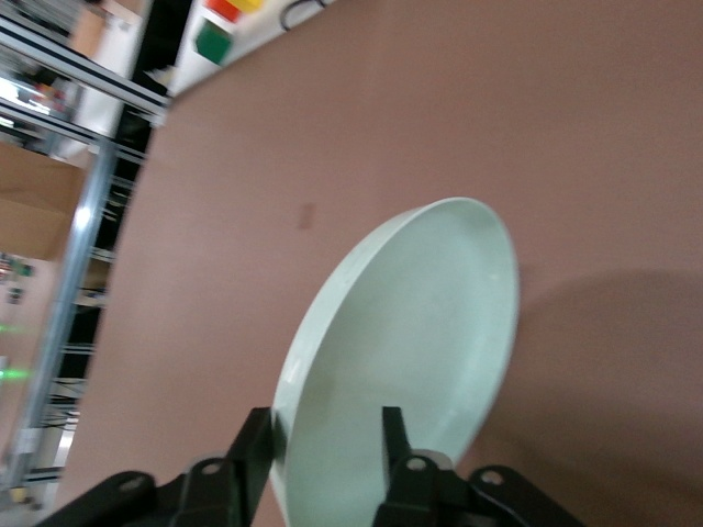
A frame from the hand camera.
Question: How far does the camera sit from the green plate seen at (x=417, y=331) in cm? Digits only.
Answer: 22

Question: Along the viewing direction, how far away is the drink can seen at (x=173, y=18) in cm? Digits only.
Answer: Drink can not visible.

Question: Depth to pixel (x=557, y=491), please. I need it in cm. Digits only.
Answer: 23

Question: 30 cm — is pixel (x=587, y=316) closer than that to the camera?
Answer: Yes.

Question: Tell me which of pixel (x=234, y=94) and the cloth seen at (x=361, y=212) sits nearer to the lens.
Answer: Cloth not visible.

